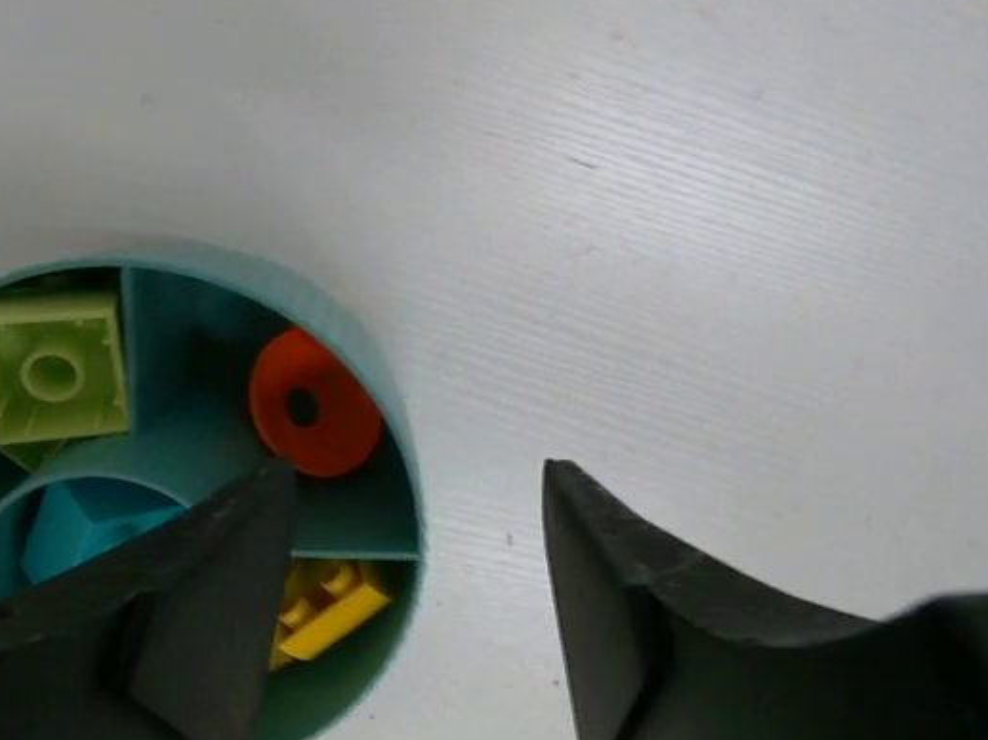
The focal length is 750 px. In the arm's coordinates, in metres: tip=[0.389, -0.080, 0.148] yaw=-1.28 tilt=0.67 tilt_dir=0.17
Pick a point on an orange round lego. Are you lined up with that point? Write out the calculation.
Orange round lego: at (315, 416)
Spot straight below the gripper: (404, 419)
Gap right in the picture: about -0.027 m
Gap up in the picture: about -0.012 m
Picture right, in the arm's axes = (cos(yaw), sin(yaw)) = (cos(-1.28), sin(-1.28)) = (0.287, -0.958)
Picture up, in the arm's axes = (-sin(yaw), cos(yaw)) = (0.958, 0.287)
Move = gap right * picture right + gap up * picture up = -0.027 * (0.287, -0.958) + (-0.012) * (0.958, 0.287) = (-0.019, 0.022) m
New position = tip + move = (0.389, -0.080) + (-0.019, 0.022) = (0.370, -0.058) m
Distance to move = sqrt((-0.019)^2 + 0.022^2) = 0.029 m
Lined up (within 0.02 m)? 0.029 >= 0.02, so no
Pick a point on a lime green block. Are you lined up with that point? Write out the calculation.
Lime green block: at (44, 353)
Spot straight below the gripper: (404, 419)
Gap right in the picture: about -0.084 m
Gap up in the picture: about 0.021 m
Picture right, in the arm's axes = (cos(yaw), sin(yaw)) = (cos(-1.28), sin(-1.28)) = (0.287, -0.958)
Picture up, in the arm's axes = (-sin(yaw), cos(yaw)) = (0.958, 0.287)
Move = gap right * picture right + gap up * picture up = -0.084 * (0.287, -0.958) + 0.021 * (0.958, 0.287) = (-0.004, 0.086) m
New position = tip + move = (0.389, -0.080) + (-0.004, 0.086) = (0.385, 0.006) m
Distance to move = sqrt((-0.004)^2 + 0.086^2) = 0.086 m
Lined up (within 0.02 m)? 0.086 >= 0.02, so no
